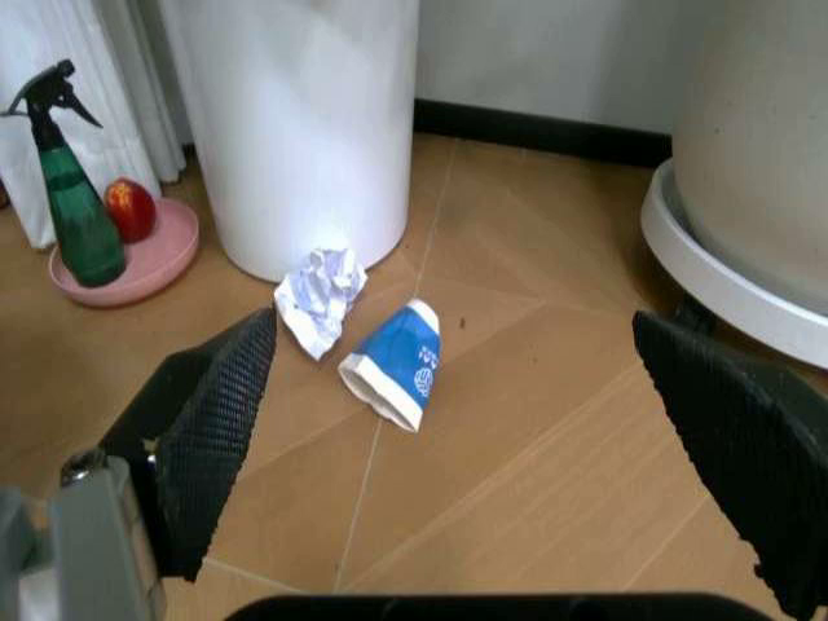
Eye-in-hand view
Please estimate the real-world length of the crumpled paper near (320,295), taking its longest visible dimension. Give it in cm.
about 13.4 cm

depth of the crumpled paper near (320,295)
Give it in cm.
about 57.6 cm

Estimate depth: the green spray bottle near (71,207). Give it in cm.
about 58.5 cm

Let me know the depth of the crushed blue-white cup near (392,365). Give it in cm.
about 51.4 cm

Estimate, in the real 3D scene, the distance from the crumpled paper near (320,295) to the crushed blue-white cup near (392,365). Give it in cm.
about 13.8 cm

